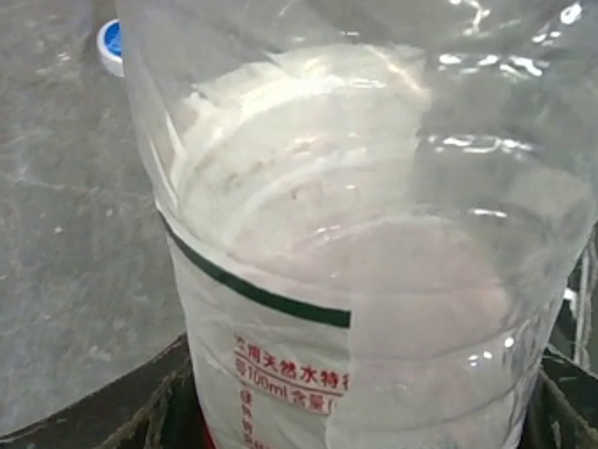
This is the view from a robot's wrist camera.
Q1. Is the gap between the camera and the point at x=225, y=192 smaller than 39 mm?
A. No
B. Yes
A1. A. No

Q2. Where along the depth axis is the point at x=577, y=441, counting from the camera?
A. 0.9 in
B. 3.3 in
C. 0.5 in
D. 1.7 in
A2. B. 3.3 in

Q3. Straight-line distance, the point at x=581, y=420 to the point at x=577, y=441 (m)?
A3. 0.003 m.

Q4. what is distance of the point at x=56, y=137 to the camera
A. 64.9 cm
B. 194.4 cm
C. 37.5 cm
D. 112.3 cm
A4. C. 37.5 cm

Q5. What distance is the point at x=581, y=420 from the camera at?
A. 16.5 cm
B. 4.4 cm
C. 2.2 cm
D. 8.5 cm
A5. D. 8.5 cm

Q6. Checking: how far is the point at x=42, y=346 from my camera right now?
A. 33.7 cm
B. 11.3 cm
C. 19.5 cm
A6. A. 33.7 cm

